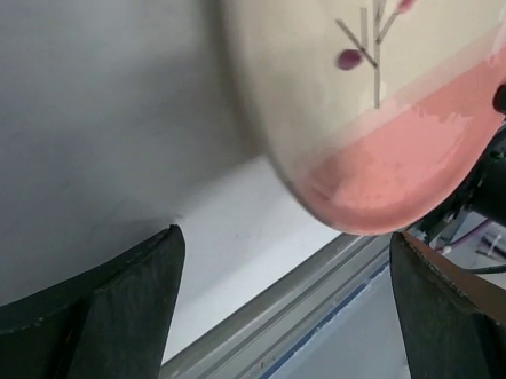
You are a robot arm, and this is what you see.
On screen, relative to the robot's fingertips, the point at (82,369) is lower.
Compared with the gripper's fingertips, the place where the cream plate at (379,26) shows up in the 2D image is higher.
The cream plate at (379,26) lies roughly 9 centimeters from the fingertips.
